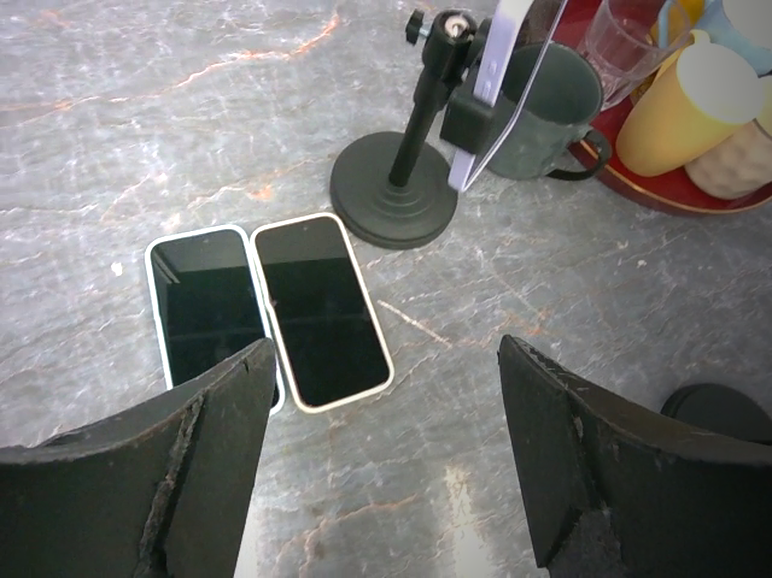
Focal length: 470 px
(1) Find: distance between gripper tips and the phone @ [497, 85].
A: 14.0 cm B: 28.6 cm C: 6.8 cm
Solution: A
